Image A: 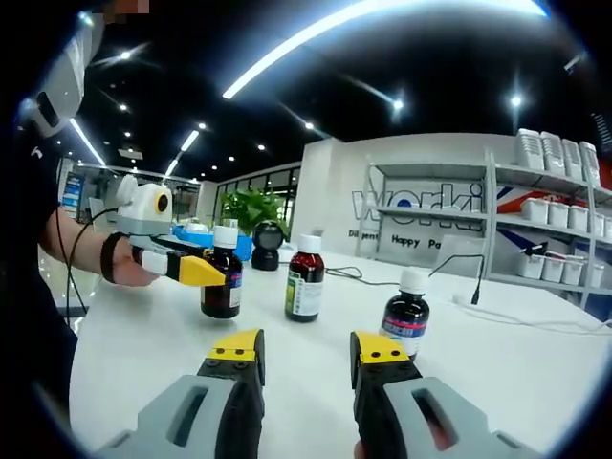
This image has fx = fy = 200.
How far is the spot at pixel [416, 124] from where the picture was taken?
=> 2.43 m
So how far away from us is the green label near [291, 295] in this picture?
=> 0.25 m
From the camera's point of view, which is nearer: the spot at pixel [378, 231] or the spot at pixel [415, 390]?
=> the spot at pixel [415, 390]
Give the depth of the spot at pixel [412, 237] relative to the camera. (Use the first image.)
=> 2.48 m
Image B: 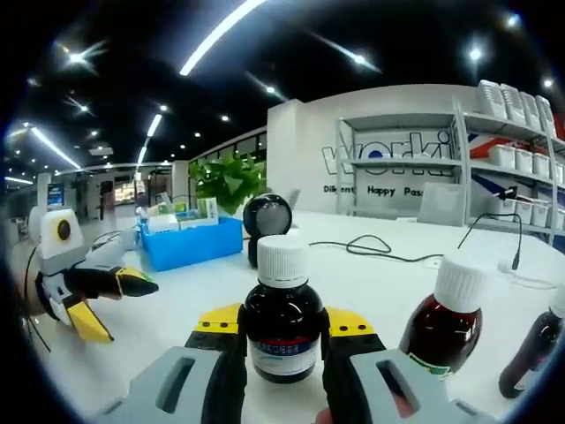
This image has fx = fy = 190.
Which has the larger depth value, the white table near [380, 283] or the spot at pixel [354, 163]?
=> the spot at pixel [354, 163]
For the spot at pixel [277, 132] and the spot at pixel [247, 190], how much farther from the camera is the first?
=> 2.47 m
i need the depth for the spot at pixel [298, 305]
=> 0.08 m
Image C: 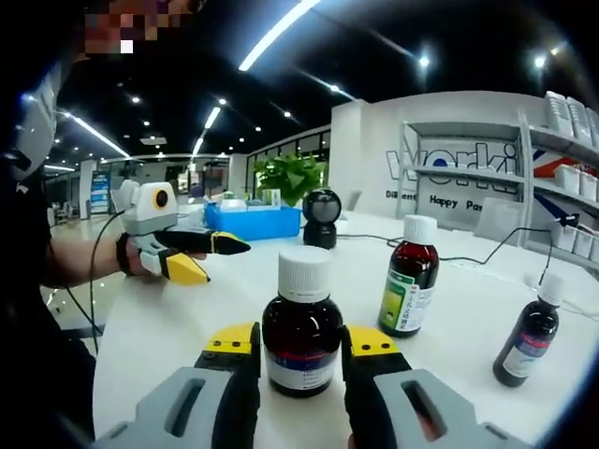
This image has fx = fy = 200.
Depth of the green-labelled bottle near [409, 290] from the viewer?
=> 0.14 m
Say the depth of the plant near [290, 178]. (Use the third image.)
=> 0.76 m
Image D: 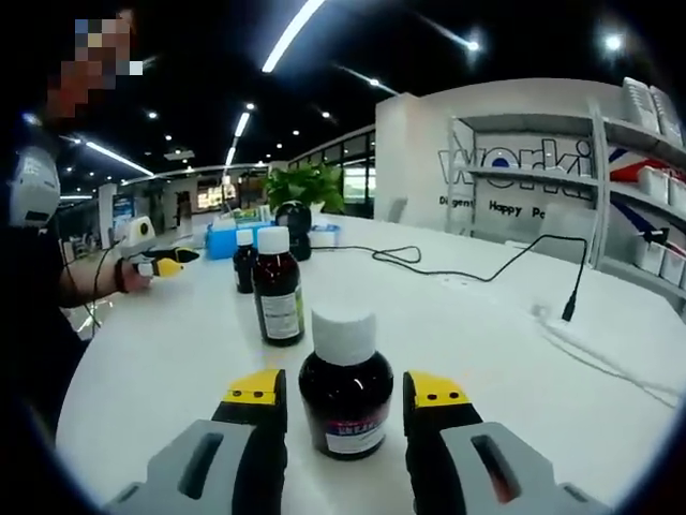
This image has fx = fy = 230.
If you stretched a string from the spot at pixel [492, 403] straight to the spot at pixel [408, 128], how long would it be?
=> 3.15 m
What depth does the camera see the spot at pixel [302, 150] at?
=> 5.65 m
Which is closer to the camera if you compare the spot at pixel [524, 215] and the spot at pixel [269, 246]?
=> the spot at pixel [269, 246]
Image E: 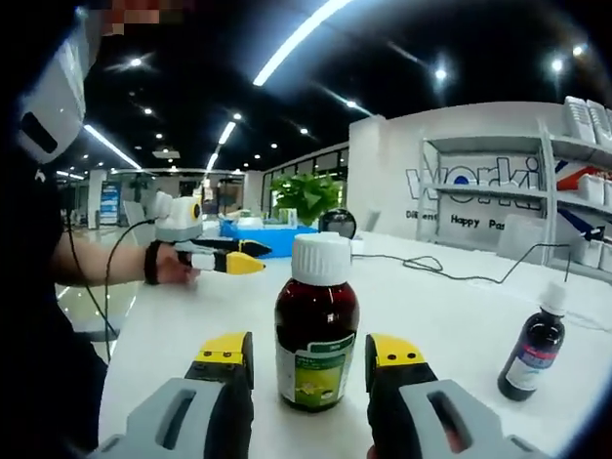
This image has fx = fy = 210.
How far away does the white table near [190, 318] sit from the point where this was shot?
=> 0.20 m
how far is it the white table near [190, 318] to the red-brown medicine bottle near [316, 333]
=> 0.19 m
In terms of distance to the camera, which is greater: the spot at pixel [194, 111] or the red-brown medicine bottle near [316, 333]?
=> the spot at pixel [194, 111]
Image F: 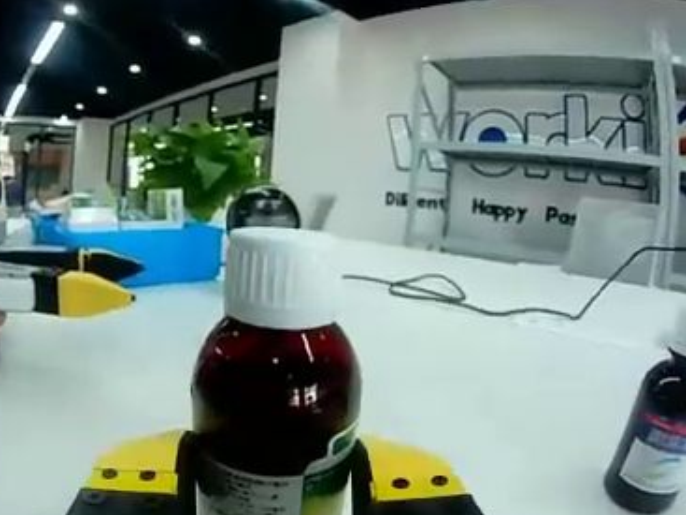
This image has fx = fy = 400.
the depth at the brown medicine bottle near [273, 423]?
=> 0.08 m
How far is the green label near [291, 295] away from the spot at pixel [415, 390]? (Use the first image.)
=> 0.22 m
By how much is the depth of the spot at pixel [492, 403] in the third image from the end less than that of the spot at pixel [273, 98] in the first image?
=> 2.39 m
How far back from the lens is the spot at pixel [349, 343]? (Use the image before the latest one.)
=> 0.09 m
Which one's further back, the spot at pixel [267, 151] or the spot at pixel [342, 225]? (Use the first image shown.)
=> the spot at pixel [267, 151]
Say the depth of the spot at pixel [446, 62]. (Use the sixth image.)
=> 2.19 m
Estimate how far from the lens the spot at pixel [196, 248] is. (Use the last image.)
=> 0.53 m
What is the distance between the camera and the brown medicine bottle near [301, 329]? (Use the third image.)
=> 0.09 m
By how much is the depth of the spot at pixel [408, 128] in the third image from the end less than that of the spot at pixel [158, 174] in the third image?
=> 2.37 m
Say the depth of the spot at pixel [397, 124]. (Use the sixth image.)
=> 2.89 m
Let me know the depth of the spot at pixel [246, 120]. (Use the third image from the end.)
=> 3.37 m
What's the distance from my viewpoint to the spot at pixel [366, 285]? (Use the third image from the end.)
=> 0.39 m
